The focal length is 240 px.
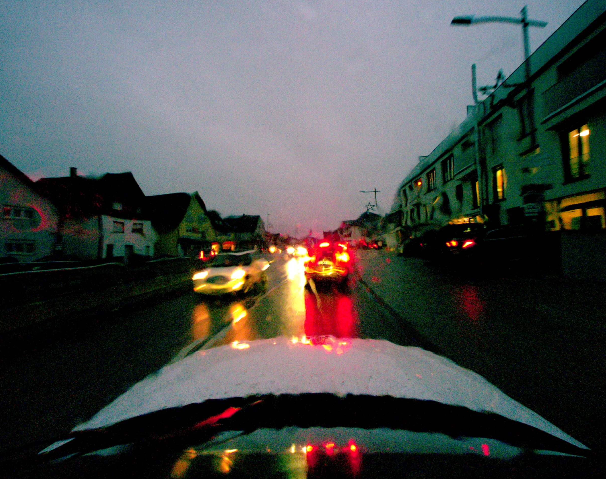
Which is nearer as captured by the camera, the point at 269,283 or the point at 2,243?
the point at 269,283

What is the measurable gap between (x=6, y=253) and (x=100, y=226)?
9.99 meters

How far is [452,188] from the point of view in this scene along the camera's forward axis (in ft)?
72.7

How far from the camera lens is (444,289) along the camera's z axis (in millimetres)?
7182

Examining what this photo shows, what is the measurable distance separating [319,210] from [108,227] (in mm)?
33077

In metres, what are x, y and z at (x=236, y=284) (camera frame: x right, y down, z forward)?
(-2.20, 1.49, 8.18)

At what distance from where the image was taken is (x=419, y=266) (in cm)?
1310

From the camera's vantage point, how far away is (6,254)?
20208 mm

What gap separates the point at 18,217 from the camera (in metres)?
21.4

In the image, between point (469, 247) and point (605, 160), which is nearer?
point (469, 247)

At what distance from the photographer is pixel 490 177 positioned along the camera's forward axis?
16784 millimetres

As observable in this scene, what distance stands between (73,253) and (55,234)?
10045mm

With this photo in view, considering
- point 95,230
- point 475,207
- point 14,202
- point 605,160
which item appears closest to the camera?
point 605,160

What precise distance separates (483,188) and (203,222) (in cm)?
4663

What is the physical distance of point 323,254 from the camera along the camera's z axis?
914 cm

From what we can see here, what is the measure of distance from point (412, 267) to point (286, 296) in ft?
27.6

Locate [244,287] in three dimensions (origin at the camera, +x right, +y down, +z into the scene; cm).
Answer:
(-199, 163, 831)

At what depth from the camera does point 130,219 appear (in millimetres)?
34473

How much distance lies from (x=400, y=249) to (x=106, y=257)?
3441 cm

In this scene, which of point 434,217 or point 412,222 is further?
point 412,222

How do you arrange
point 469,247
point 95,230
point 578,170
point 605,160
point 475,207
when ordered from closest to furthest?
1. point 469,247
2. point 605,160
3. point 578,170
4. point 475,207
5. point 95,230

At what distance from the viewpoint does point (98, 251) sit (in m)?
29.7

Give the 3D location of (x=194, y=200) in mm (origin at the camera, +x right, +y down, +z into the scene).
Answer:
(-21133, -7446, 48214)
